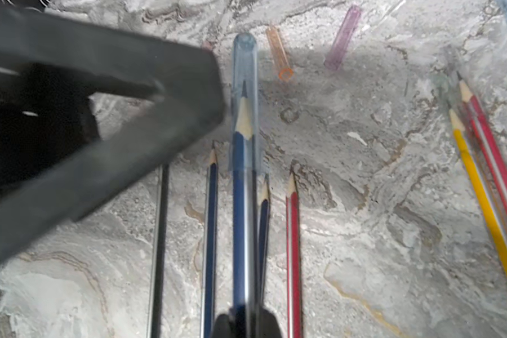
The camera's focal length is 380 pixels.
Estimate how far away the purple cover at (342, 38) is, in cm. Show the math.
True span ≈ 4.9 cm
Endpoints: (330, 69), (357, 5)
Span in pixels = sqrt((357 - 330)^2 + (69 - 5)^2) = 69 px
Distance = focal length * true span / span in pixels = 380 * 4.9 / 69 = 27.0 cm
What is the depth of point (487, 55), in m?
0.215
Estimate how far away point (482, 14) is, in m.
0.227
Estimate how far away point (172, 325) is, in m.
0.235
